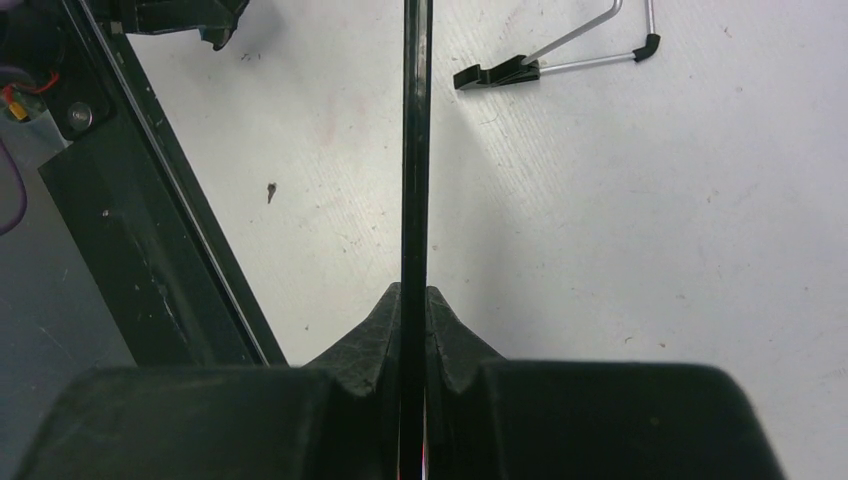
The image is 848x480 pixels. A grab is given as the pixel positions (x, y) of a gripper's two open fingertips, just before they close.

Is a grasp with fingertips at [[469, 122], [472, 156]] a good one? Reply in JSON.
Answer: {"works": false, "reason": "misses"}

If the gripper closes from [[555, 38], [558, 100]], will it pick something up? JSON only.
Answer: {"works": false, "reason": "misses"}

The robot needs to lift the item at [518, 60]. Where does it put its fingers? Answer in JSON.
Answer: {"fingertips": [[447, 88], [549, 69]]}

